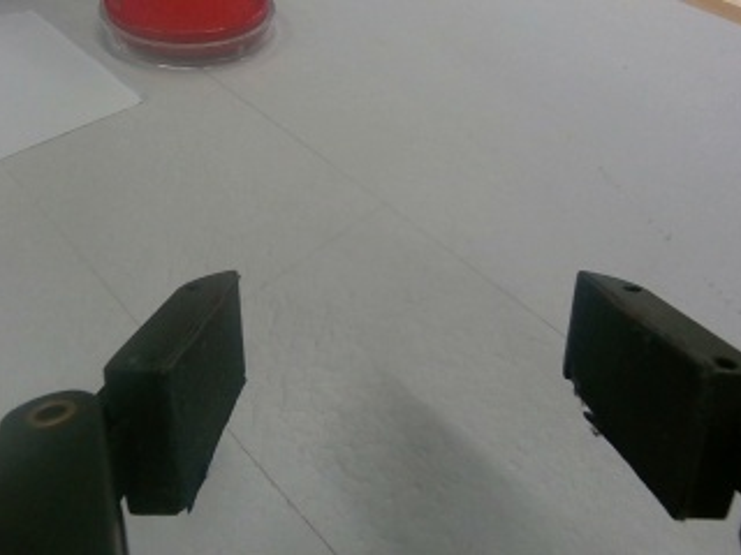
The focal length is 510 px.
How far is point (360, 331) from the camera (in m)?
0.149
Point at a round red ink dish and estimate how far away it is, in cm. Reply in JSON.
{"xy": [179, 33], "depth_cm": 21.7}
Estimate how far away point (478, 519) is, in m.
0.120
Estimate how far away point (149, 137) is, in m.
0.194
